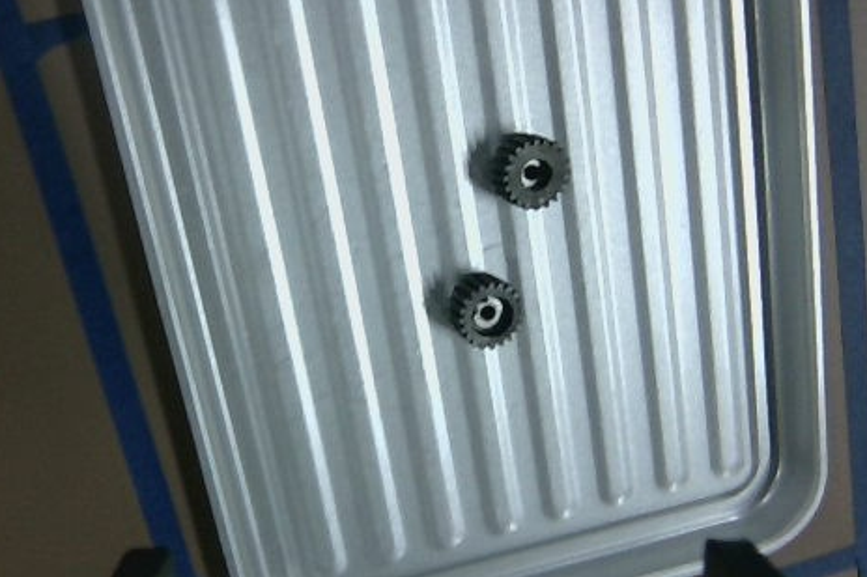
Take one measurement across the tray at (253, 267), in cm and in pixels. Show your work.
Actual size ≈ 21.3 cm
Edge pixels: (145, 244), (820, 199)
Size in the image = sqrt((820 - 145)^2 + (244 - 199)^2) = 676 px
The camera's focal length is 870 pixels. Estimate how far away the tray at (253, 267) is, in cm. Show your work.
Depth = focal length * actual size / size in the image = 870 * 21.3 / 676 = 27.4 cm
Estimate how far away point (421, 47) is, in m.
0.253
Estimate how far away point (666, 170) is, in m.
0.274
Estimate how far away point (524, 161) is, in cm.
26.1
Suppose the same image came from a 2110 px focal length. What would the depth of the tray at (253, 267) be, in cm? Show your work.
Depth = focal length * actual size / size in the image = 2110 * 21.3 / 676 = 66.5 cm
